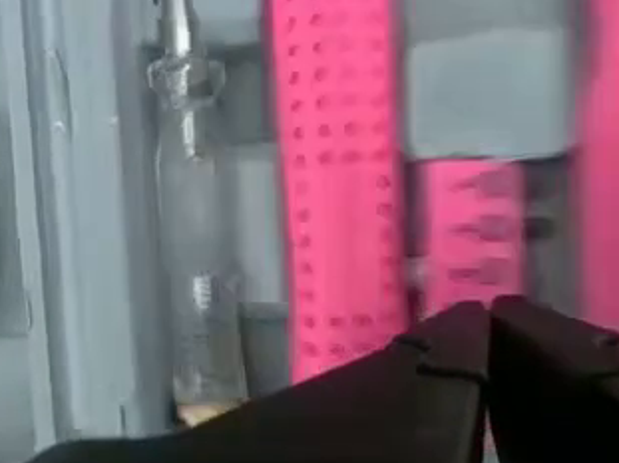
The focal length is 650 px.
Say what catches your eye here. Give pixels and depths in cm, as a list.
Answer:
- red handles (464, 225): 10.9 cm

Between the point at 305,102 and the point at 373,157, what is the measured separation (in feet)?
0.048

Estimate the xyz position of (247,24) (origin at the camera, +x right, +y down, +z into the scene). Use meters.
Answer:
(-0.011, -0.037, 0.118)

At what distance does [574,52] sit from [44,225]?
0.105m

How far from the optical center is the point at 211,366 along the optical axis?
0.127m

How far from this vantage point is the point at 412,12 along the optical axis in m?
0.121

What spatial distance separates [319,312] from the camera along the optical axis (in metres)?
0.113

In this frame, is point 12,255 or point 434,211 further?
point 12,255

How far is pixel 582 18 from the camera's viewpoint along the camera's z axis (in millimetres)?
109

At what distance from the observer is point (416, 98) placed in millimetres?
113

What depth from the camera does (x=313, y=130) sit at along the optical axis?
11.0cm

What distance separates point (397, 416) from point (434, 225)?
6.4 centimetres

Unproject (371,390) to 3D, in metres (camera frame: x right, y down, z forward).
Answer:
(0.006, 0.014, 0.057)

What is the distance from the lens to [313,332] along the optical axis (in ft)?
0.372

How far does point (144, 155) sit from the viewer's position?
0.419 feet
